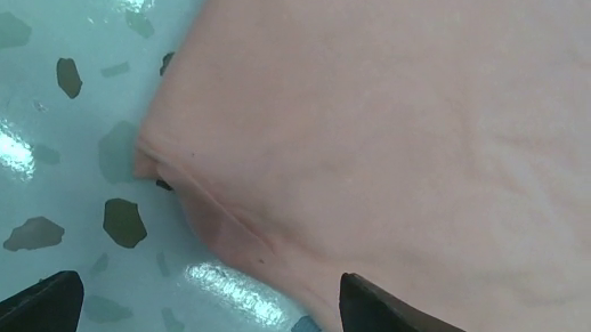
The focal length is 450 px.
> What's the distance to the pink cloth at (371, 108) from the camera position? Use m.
The range from the camera to the pink cloth is 0.18 m.
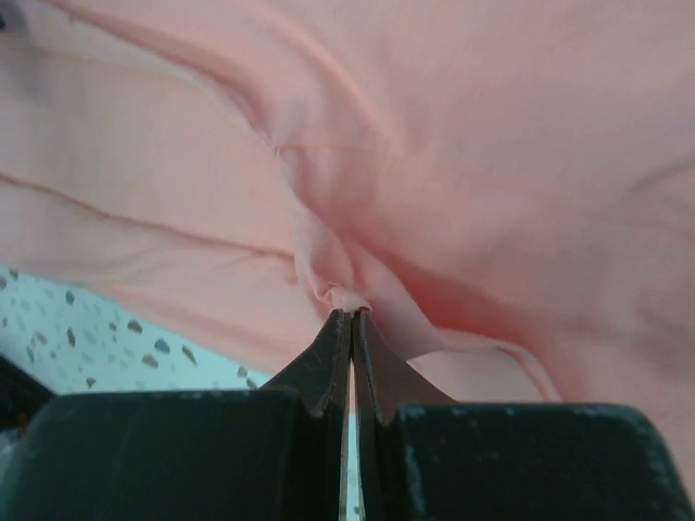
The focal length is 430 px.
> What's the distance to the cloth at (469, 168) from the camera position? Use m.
The range from the camera to the cloth at (469, 168) is 0.18 m.
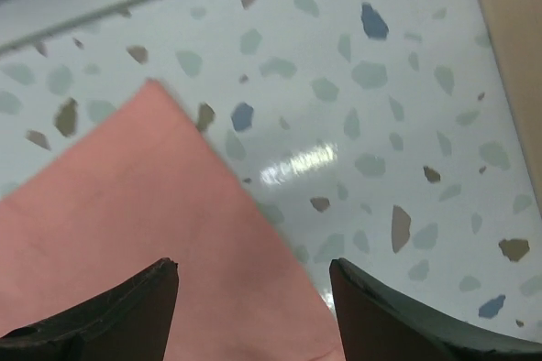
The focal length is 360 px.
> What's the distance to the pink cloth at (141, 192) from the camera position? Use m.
The range from the camera to the pink cloth is 0.20 m.
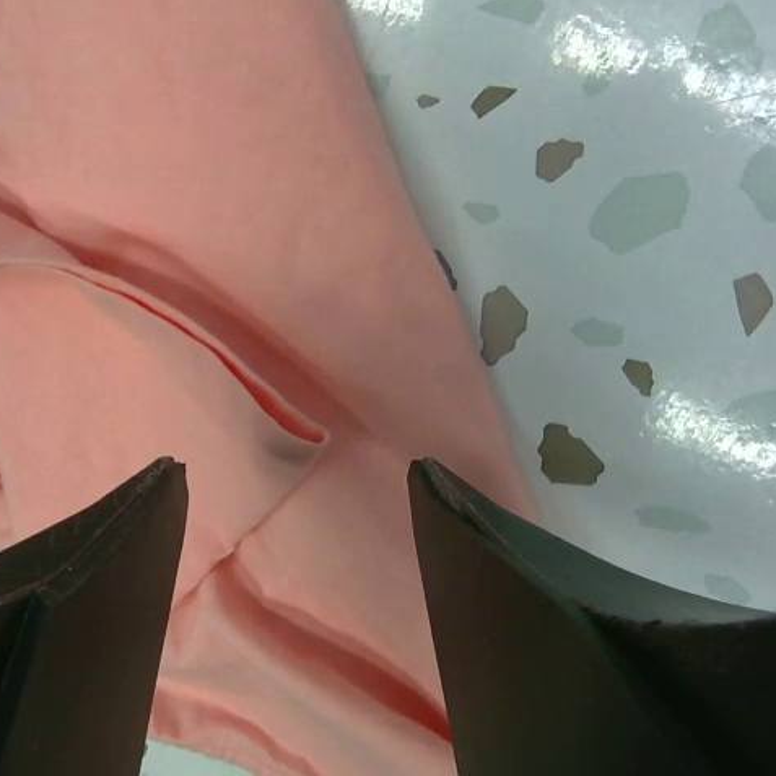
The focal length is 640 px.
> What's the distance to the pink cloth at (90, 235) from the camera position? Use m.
The range from the camera to the pink cloth is 0.19 m.
